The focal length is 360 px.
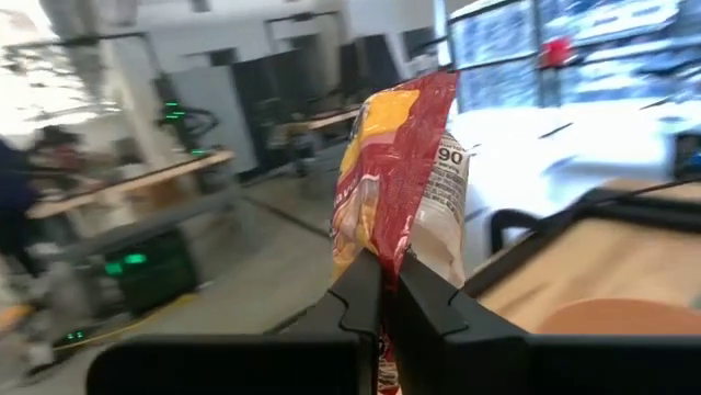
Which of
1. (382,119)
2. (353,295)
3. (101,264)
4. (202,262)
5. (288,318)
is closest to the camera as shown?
(353,295)

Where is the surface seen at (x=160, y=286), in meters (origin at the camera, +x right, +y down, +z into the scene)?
(-1.362, 0.607, 2.496)

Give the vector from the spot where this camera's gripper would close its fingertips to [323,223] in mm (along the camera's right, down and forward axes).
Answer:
(-282, 187, 3212)

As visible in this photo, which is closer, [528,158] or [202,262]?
[202,262]

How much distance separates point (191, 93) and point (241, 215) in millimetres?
1708

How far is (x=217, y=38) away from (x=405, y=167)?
4457mm

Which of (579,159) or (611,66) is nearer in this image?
(579,159)

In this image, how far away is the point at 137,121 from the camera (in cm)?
362.4

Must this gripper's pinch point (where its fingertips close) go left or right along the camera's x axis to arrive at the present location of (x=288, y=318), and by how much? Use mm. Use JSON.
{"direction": "left", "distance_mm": 378}

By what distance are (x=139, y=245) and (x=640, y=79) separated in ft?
15.25

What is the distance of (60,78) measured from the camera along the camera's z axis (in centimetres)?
328.4

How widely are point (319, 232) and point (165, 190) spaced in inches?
57.31

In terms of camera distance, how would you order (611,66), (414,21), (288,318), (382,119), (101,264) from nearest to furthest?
(382,119) → (288,318) → (101,264) → (611,66) → (414,21)

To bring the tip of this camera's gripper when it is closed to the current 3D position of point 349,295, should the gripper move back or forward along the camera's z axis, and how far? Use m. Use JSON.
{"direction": "back", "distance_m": 0.037}

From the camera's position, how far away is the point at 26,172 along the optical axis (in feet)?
8.54

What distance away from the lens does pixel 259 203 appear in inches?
174.81

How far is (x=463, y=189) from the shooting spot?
4.52 inches

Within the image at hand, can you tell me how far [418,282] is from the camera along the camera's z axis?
0.261 ft

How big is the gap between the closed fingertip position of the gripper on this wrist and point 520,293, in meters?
0.40

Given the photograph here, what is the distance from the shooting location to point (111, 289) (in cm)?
240.2

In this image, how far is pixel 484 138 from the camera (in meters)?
4.43

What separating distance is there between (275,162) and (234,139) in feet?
1.78

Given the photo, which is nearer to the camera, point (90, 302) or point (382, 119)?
point (382, 119)

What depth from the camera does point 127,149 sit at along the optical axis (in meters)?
3.50

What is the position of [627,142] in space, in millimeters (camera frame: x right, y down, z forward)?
(2576, -554, 3294)

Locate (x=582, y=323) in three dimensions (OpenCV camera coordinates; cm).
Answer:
(19.4, 10.3, 29.7)

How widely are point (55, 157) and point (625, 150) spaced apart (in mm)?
4888
